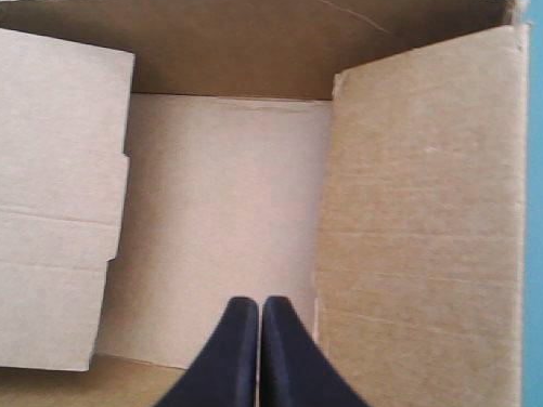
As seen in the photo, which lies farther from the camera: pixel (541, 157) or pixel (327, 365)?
Pixel (541, 157).

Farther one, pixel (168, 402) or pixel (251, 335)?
Pixel (251, 335).

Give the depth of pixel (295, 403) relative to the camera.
78mm.

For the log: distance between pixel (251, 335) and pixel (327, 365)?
16mm.

